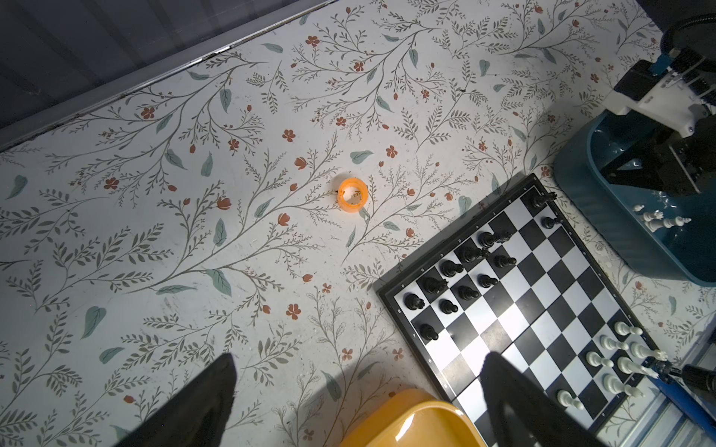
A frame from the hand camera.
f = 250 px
Of the spot at pixel (476, 375) and the spot at pixel (351, 61), the camera is closer to the spot at pixel (476, 375).
Between the spot at pixel (308, 85) and the spot at pixel (206, 260), the one lying at greater depth is the spot at pixel (308, 85).
The distance from the spot at pixel (206, 260) to the spot at pixel (485, 127) is 0.42 m.
A straight line from the spot at pixel (176, 80) to the spot at pixel (351, 61) would be 0.24 m long.
The depth gap between the spot at pixel (176, 80) and the farther spot at pixel (519, 77) is 0.08 m.
By my estimate, the spot at pixel (485, 127) is 0.39 m from the camera.
